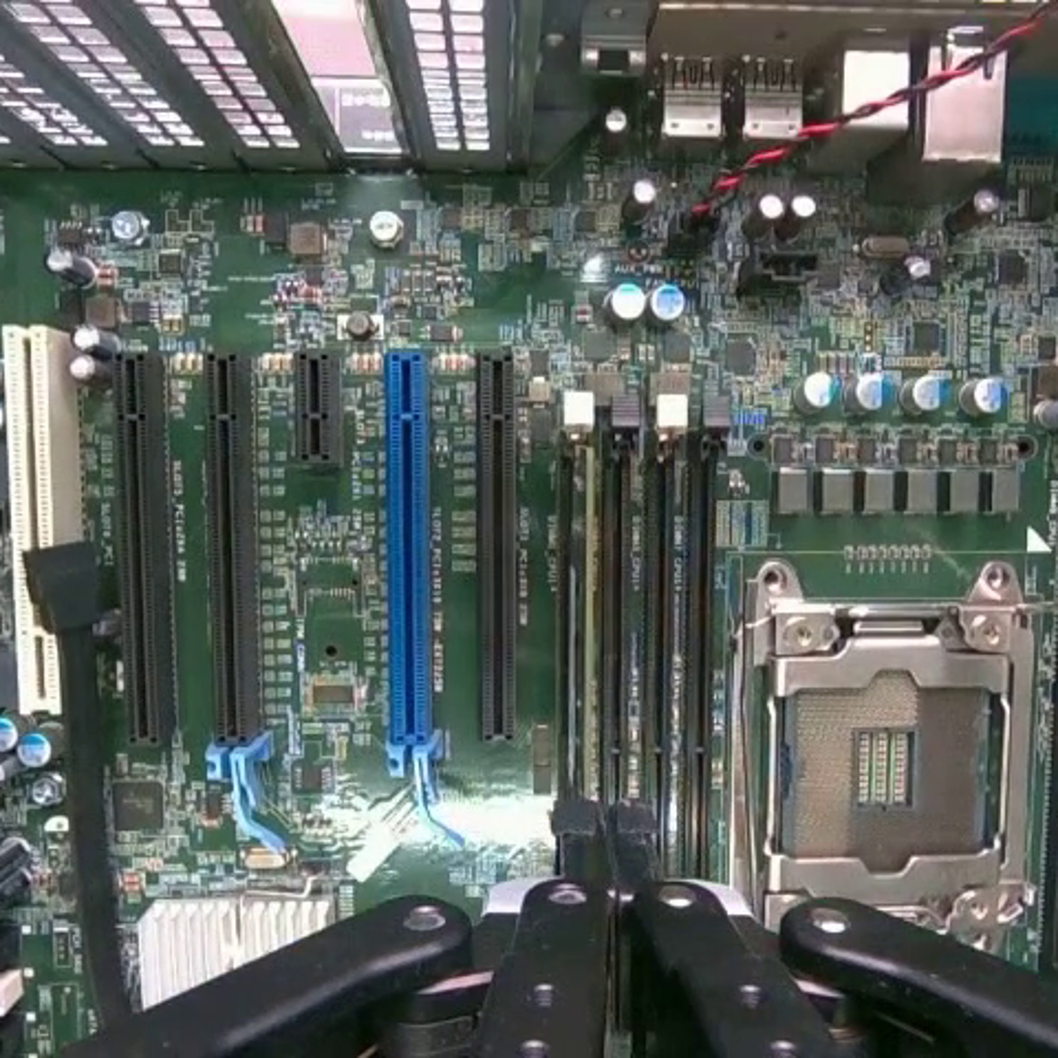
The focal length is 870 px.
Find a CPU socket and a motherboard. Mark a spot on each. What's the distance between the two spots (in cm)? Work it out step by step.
CPU socket: pixel (895, 721), depth ≈ 21.3 cm
Motherboard: pixel (494, 497), depth ≈ 20.4 cm
Gap across the image ≈ 11.3 cm
Depth gap = 21.3 - 20.4 = 0.9 cm
Total distance = √(gap across the image² + depth gap²) = √(11.3² + 0.9²) = 11.3 cm
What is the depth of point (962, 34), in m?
0.17
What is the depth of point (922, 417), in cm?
21.1
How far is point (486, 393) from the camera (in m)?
0.20
